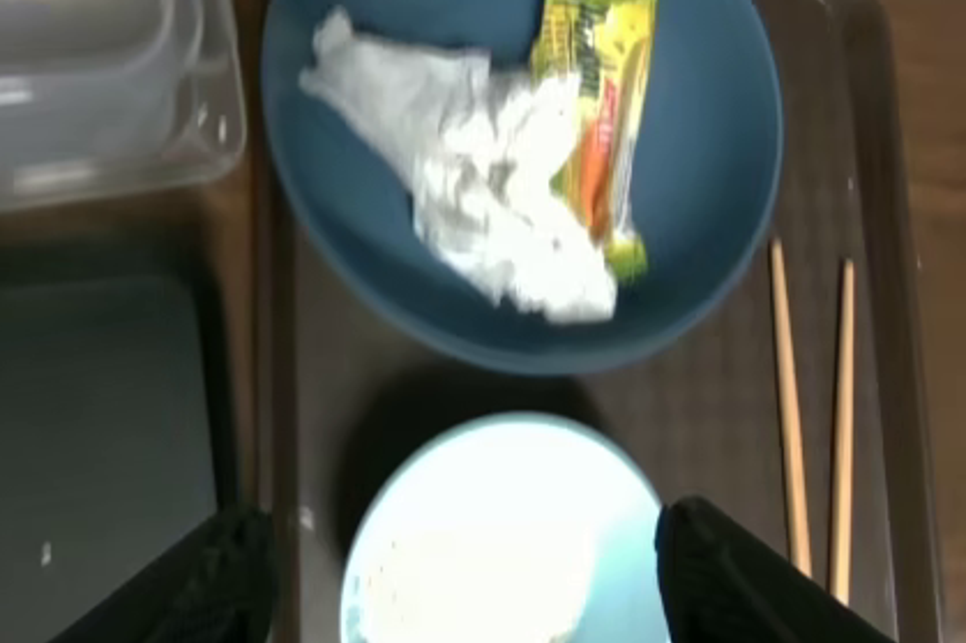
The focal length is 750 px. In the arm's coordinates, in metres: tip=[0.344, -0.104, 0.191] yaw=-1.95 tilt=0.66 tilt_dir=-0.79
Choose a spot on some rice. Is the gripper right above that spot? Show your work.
Rice: pixel (473, 598)
Going straight down, the gripper lands at: (302, 432)
Gap right in the picture ≈ 0.063 m
Gap up in the picture ≈ -0.060 m
Picture right, in the arm's axes = (cos(yaw), sin(yaw)) = (cos(-1.95), sin(-1.95)) = (-0.370, -0.929)
Picture up, in the arm's axes = (-sin(yaw), cos(yaw)) = (0.929, -0.370)
Move = gap right · picture right + gap up · picture up = 0.063 · (-0.370, -0.929) + (-0.060) · (0.929, -0.370) = (-0.079, -0.036) m
Goal = tip + move = (0.344, -0.104) + (-0.079, -0.036) = (0.265, -0.140) m
Length of the move = √((-0.079)² + (-0.036)²) = 0.087 m
Lined up (within 0.02 m)? 0.087 ≥ 0.02, so no
